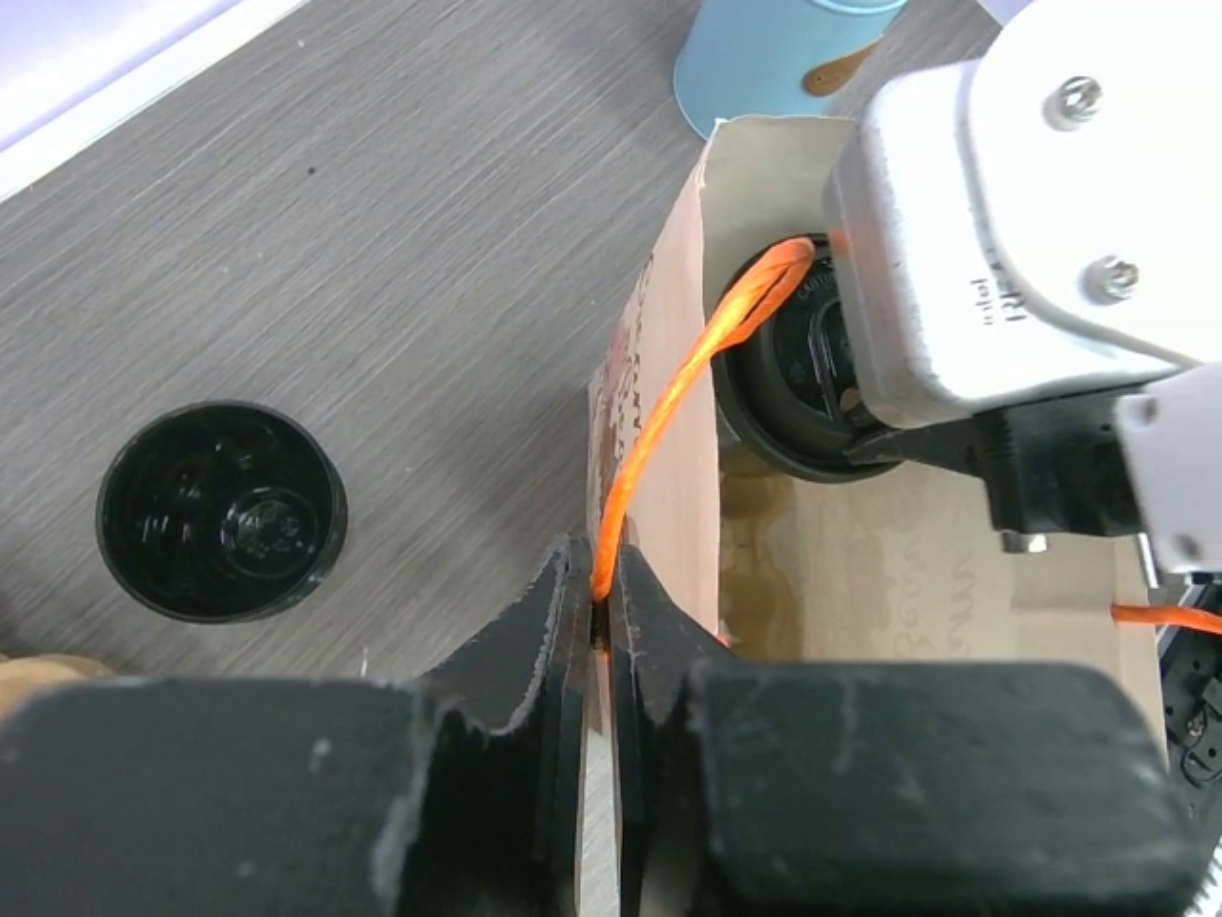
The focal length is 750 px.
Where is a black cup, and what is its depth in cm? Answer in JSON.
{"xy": [222, 505], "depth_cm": 36.9}
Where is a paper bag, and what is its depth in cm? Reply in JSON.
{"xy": [753, 581], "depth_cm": 42.8}
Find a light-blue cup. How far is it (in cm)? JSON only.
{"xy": [753, 56], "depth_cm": 44.2}
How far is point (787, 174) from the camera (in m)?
0.247
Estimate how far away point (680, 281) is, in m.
0.209
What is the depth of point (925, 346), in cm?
8.5
